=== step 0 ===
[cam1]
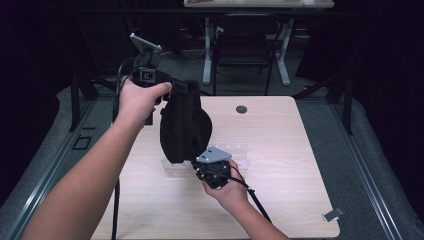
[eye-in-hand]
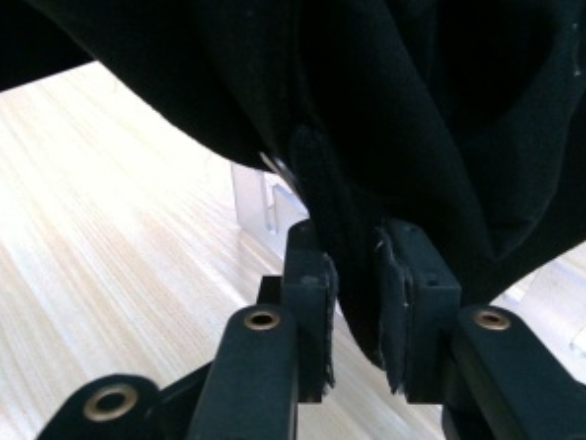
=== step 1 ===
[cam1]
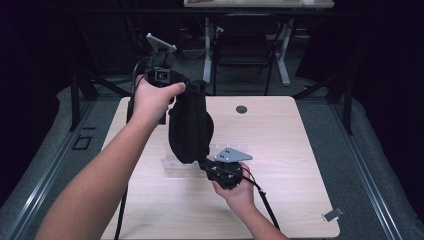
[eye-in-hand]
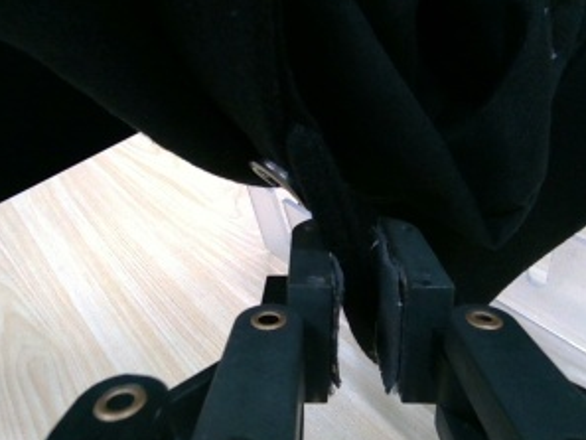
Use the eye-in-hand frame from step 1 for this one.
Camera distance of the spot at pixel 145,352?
258 mm

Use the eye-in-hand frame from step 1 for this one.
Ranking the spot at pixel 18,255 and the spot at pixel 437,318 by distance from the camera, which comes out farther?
the spot at pixel 18,255

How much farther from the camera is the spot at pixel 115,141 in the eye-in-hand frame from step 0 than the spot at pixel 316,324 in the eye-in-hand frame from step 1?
264 mm

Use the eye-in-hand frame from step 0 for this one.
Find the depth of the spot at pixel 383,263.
89 mm

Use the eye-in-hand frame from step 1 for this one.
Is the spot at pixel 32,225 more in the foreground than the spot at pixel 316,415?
no

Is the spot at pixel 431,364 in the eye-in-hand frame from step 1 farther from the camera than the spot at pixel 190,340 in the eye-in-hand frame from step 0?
no

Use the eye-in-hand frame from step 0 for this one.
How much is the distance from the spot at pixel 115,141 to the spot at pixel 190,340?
184 mm

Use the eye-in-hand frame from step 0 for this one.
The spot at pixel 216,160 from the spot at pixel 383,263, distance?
255 mm

